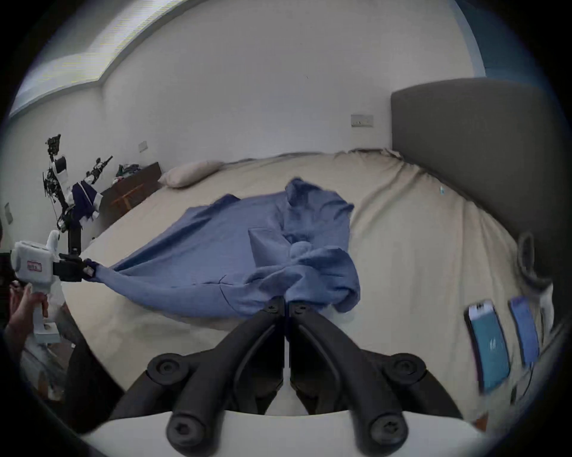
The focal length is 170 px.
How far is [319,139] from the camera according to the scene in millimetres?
1186

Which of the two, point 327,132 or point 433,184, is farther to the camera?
point 327,132

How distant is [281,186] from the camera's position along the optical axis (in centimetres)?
67.0

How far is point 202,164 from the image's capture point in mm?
1046

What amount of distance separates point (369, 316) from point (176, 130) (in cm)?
188.1

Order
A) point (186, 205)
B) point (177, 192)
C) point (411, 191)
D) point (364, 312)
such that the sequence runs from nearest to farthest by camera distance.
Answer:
point (364, 312), point (411, 191), point (186, 205), point (177, 192)

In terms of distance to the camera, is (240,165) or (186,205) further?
(240,165)

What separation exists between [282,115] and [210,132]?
0.643 meters

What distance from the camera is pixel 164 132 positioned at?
4.053 feet

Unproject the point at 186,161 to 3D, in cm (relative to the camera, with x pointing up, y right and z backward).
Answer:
(66.7, -98.1, -141.3)

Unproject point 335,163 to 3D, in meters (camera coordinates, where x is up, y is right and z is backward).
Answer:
(0.367, 0.276, -0.885)

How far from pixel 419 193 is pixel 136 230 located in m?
1.169

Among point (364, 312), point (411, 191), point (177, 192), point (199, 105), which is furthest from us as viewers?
point (199, 105)

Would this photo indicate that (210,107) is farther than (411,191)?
Yes

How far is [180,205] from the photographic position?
709mm

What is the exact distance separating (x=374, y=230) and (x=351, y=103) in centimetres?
116.4

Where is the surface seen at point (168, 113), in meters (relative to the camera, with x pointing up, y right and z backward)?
(1.114, -1.133, -1.116)

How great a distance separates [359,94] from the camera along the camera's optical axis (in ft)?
3.018

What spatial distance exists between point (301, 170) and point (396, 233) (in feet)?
2.018

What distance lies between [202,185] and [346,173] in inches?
32.45

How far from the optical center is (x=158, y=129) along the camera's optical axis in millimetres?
1215

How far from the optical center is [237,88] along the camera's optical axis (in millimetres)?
996

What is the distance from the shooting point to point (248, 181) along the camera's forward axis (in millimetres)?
806
